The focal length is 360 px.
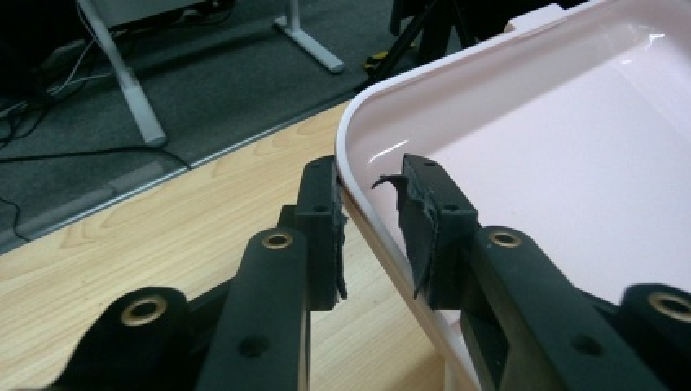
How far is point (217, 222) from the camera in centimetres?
28.0

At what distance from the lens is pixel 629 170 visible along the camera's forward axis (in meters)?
0.157

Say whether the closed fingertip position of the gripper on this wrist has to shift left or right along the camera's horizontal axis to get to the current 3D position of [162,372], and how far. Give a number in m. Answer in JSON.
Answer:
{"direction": "left", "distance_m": 0.031}

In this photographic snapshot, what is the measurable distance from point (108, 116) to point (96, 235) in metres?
1.299

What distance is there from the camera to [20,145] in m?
1.213

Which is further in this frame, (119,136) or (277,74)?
(277,74)

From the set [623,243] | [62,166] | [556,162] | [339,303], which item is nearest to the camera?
[623,243]

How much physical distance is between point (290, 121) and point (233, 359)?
52.28 inches

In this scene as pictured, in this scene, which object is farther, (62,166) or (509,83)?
(62,166)

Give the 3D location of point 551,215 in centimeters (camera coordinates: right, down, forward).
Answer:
(8.3, 0.8, 14.2)

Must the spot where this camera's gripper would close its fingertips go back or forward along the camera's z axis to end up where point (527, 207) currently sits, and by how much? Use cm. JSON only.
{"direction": "forward", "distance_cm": 3.8}

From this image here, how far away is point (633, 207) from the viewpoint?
0.481ft

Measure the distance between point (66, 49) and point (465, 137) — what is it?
6.397 feet

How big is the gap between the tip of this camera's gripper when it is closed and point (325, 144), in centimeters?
23.3

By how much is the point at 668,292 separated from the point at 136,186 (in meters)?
1.294

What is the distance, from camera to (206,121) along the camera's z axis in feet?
4.329

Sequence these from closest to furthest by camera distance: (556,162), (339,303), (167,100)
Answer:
(556,162), (339,303), (167,100)

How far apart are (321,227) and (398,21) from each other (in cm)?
137.8

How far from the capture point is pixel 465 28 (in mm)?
1271

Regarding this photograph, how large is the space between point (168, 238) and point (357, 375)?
172 mm

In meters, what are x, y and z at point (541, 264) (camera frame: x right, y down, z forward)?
(0.035, 0.012, 0.062)

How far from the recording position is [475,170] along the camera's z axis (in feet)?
0.505

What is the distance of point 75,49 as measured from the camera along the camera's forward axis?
4.996 feet

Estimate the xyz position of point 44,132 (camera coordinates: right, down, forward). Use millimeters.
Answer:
(-1078, -226, 1256)

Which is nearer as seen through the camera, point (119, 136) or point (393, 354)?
point (393, 354)

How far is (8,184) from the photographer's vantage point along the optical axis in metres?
1.115

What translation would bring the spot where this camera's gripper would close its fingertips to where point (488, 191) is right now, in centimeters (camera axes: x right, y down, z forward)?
(5.6, 0.3, 4.3)
